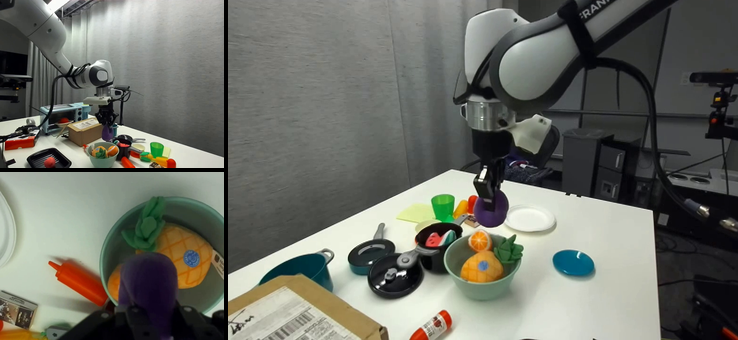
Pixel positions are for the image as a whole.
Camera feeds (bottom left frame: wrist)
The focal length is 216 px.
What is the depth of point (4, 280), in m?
0.399
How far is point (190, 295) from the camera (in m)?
0.309
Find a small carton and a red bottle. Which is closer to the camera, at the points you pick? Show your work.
Small carton: pixel (13, 310), depth ~ 39.7 cm
Red bottle: pixel (82, 283), depth ~ 35.3 cm
Compare the depths: 35.3 < 39.7
Closer to the camera: red bottle
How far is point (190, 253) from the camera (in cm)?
26.5
